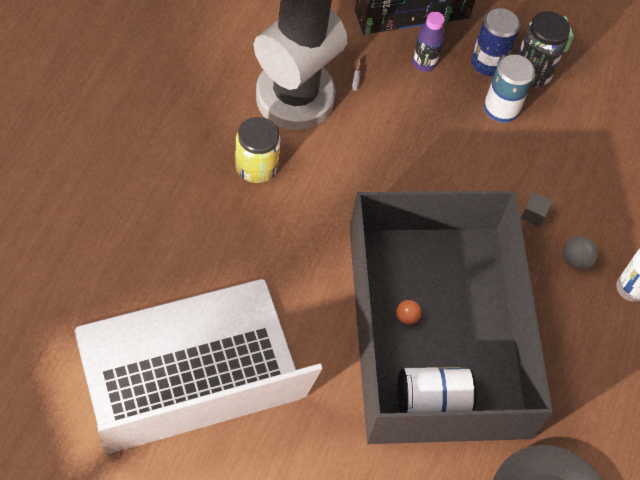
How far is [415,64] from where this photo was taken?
2072 millimetres

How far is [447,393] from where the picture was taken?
1688 mm

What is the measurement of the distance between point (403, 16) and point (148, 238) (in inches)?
25.50

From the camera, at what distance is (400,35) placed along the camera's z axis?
211.2cm

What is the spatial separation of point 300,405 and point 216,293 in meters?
0.229

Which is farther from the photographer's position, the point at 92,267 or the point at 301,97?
the point at 301,97

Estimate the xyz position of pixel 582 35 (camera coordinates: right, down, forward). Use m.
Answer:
(0.505, -0.393, 2.148)

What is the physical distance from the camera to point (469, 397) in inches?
66.59

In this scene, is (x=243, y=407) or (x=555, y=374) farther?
(x=555, y=374)

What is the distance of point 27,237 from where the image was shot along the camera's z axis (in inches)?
72.45

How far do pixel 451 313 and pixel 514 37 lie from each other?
52.5cm

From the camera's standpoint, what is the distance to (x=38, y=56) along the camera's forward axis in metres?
2.020

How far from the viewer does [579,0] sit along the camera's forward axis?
7.189 ft

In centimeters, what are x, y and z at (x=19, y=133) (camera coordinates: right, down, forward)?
(-52.1, -18.5, 193.7)

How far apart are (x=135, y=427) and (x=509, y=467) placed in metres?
0.572

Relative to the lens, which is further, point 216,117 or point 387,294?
point 216,117

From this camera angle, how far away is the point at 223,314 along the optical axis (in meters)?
1.788
